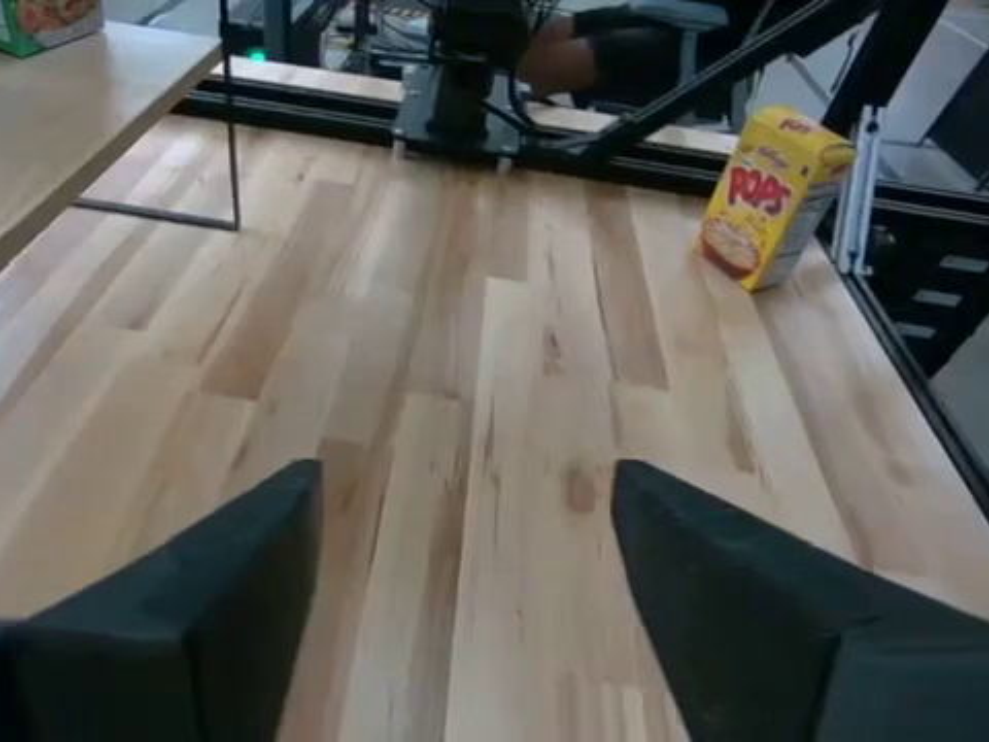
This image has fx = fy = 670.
how wide the yellow box at <771, 194> is?
83mm.

Checking: how far is the yellow box at <771, 194> from my camera right now?
515mm.

